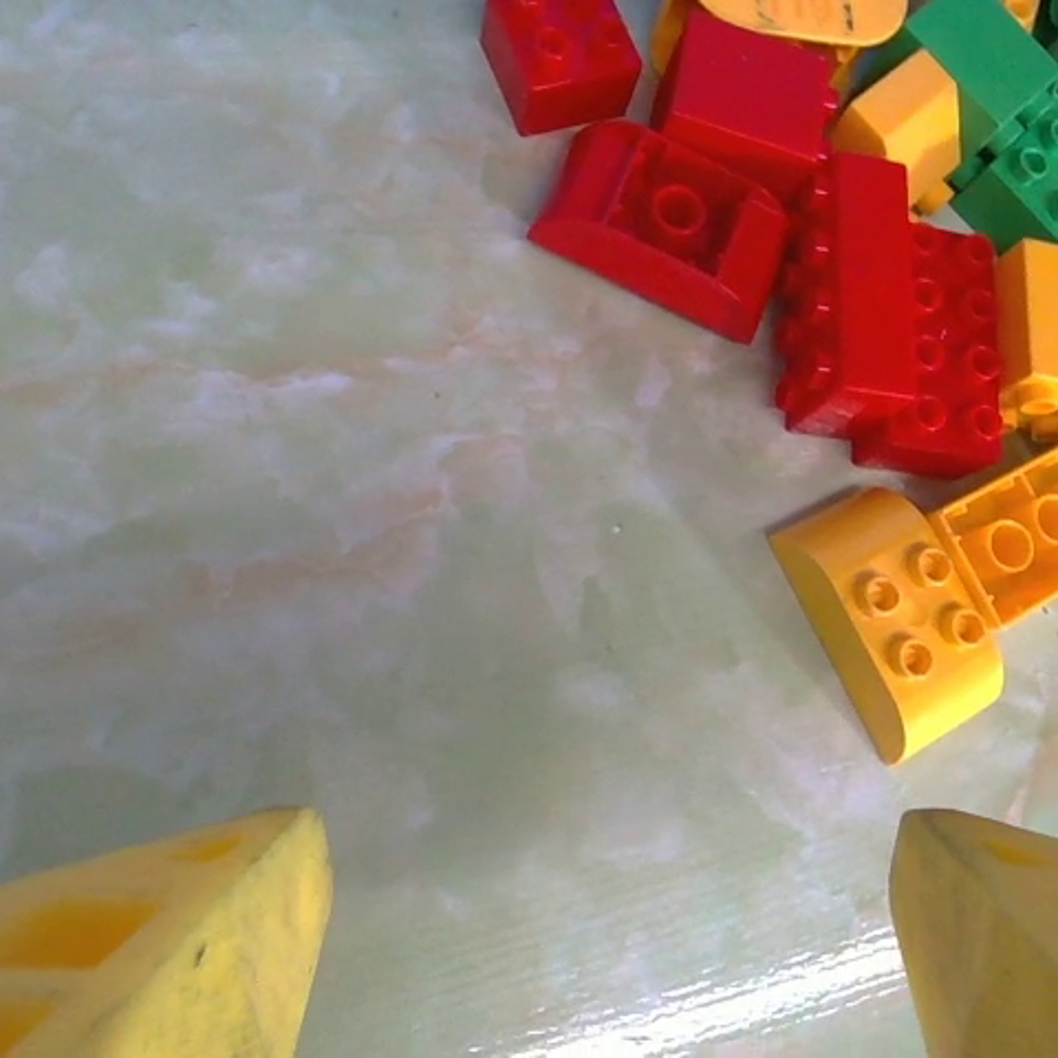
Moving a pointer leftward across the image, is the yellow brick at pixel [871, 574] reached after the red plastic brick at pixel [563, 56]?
No

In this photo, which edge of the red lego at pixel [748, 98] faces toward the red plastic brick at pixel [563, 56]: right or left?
Left

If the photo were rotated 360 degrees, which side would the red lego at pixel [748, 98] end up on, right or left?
Right

